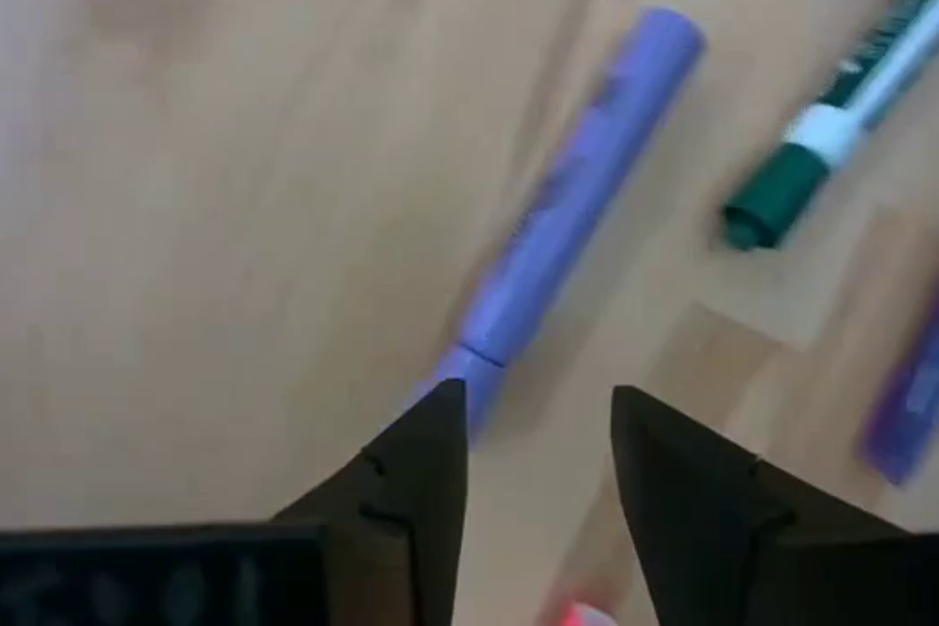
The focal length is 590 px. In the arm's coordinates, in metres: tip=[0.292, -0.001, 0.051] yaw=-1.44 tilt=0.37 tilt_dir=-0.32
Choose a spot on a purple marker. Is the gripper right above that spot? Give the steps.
Purple marker: at (914, 401)
Where the gripper would land: (512, 381)
Gap right in the image ≈ 0.119 m
Gap up in the image ≈ -0.010 m
Image right, in the arm's axes = (cos(yaw), sin(yaw)) = (cos(-1.44), sin(-1.44)) = (0.130, -0.991)
Image up, in the arm's axes = (-sin(yaw), cos(yaw)) = (0.991, 0.130)
Move = gap right × image right + gap up × image up = 0.119 × (0.130, -0.991) + (-0.010) × (0.991, 0.130) = (0.006, -0.119) m
Goal = tip + move = (0.292, -0.001) + (0.006, -0.119) = (0.298, -0.120) m
Length of the move = √(0.006² + (-0.119)²) = 0.119 m
Lined up (within 0.02 m)? 0.119 ≥ 0.02, so no
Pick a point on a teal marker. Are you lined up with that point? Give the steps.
Teal marker: at (770, 199)
Where the gripper would land: (512, 381)
Gap right in the image ≈ 0.064 m
Gap up in the image ≈ 0.045 m
Image right, in the arm's axes = (cos(yaw), sin(yaw)) = (cos(-1.44), sin(-1.44)) = (0.130, -0.991)
Image up, in the arm's axes = (-sin(yaw), cos(yaw)) = (0.991, 0.130)
Move = gap right × image right + gap up × image up = 0.064 × (0.130, -0.991) + 0.045 × (0.991, 0.130) = (0.053, -0.058) m
Goal = tip + move = (0.292, -0.001) + (0.053, -0.058) = (0.345, -0.059) m
Length of the move = √(0.053² + (-0.058)²) = 0.079 m
Lined up (within 0.02 m)? 0.079 ≥ 0.02, so no
